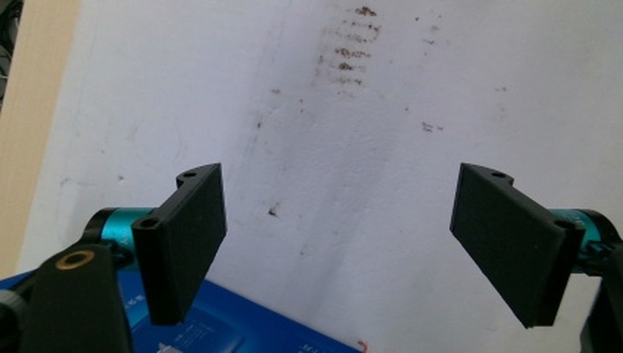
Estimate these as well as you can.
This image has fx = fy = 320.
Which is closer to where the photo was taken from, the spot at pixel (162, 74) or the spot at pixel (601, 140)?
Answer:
the spot at pixel (601, 140)
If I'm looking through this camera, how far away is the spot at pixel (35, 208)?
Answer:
approximately 0.325 m
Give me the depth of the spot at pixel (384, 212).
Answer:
approximately 0.255 m
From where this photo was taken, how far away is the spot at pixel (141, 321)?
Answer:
approximately 0.216 m
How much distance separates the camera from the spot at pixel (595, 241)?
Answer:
approximately 0.074 m
